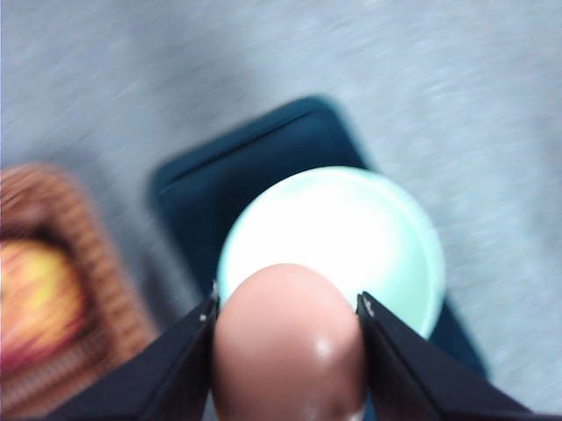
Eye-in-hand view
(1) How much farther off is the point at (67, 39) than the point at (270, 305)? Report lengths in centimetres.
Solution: 22.2 cm
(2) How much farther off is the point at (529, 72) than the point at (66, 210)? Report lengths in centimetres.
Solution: 13.3 cm
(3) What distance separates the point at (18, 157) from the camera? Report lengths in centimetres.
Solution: 29.8 cm
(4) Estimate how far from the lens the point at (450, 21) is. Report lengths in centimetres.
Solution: 36.6 cm
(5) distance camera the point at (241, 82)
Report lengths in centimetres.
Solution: 33.2 cm
